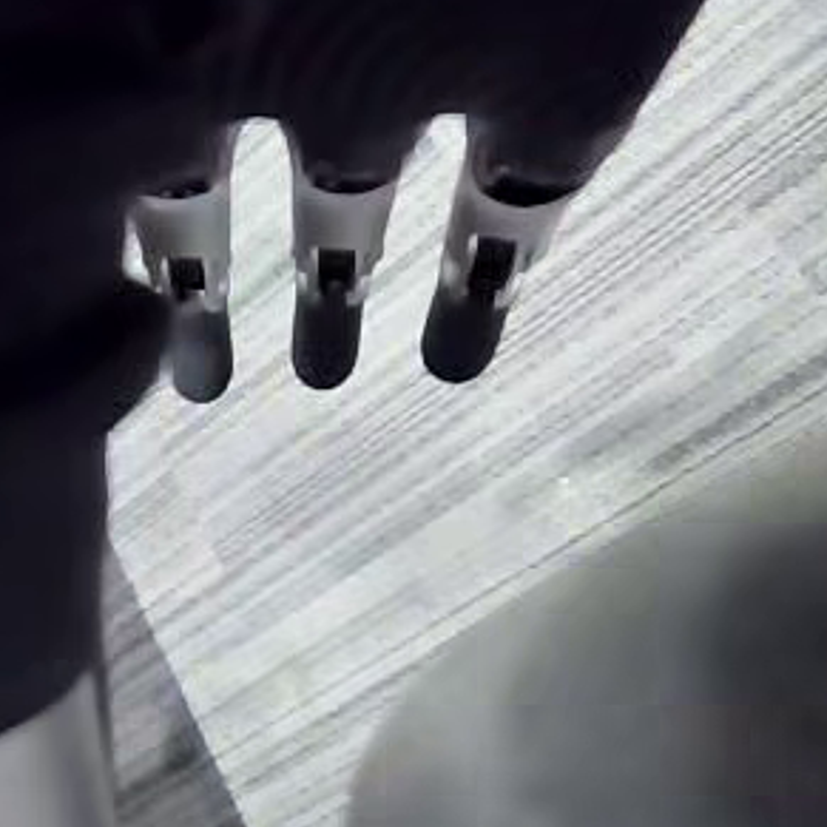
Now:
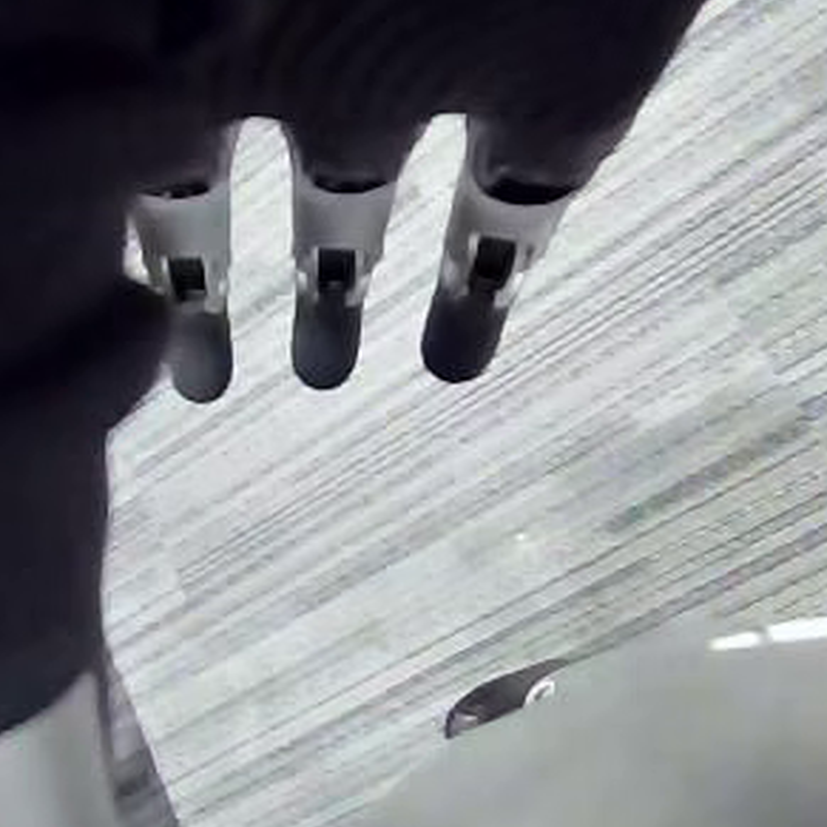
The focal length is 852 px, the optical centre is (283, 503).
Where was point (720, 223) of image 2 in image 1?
[749, 146]
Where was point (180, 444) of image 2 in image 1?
[206, 419]
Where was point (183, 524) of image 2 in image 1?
[216, 497]
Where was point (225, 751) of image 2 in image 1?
[273, 721]
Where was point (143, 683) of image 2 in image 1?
[184, 659]
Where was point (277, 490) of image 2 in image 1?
[309, 454]
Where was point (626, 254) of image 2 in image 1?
[654, 186]
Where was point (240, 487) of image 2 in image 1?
[272, 454]
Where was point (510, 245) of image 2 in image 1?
on the gripper
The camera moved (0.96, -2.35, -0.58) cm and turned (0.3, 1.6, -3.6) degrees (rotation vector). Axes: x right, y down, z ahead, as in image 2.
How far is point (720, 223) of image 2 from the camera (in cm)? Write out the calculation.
Match in image 1: (749, 146)
Lens distortion: small
Corrected for the turn = (749, 146) rotated by (-0.3, -1.6, 3.6) degrees = (738, 185)
Shift in y = 185 - 223 = -38 px
Pixels from centre = 185 - 503 = -318 px
Depth = (focal length × move down - pixels from centre × move ahead) / shift = (852 × (-2.35) - (-318) × (-0.58)) / (-38) = (-2002.2 - 184.44) / (-38) = -2186.64 / (-38) = 57.5 cm
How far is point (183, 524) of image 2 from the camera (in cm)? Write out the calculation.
Match in image 1: (216, 497)
Lens distortion: small
Corrected for the turn = (216, 497) rotated by (-0.3, -1.6, 3.6) degrees = (192, 496)
Shift in y = 496 - 524 = -28 px
Pixels from centre = 496 - 503 = -7 px
Depth = (focal length × move down - pixels from centre × move ahead) / shift = (852 × (-2.35) - (-7) × (-0.58)) / (-28) = (-2002.2 - 4.06) / (-28) = -2006.26 / (-28) = 71.7 cm
